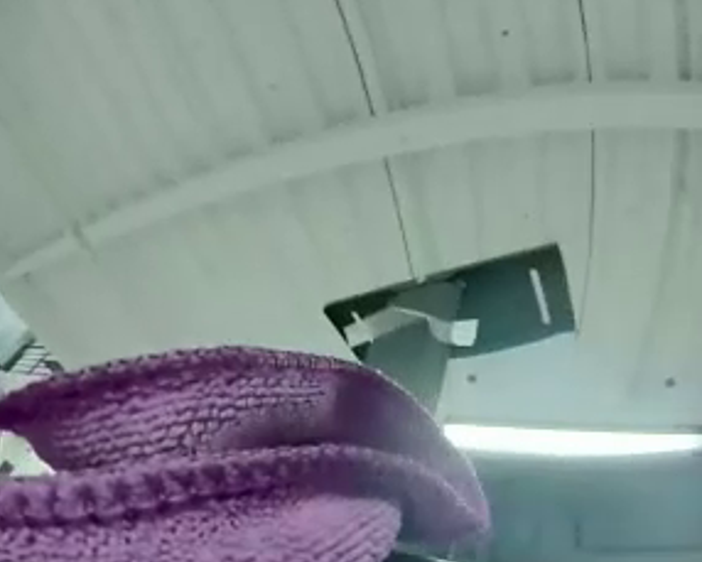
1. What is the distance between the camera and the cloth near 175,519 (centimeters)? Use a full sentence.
The z-distance from the camera to the cloth near 175,519 is 5.0 cm.
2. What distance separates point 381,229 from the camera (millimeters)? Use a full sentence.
The distance from the camera to point 381,229 is 1575 mm.
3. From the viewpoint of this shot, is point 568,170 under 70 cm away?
nope
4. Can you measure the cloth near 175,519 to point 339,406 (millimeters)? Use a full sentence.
In the real scene, the cloth near 175,519 and point 339,406 are separated by 41 mm, point to point.
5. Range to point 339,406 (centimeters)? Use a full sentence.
In camera coordinates, point 339,406 has a depth of 7.8 cm.
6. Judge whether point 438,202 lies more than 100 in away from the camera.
nope
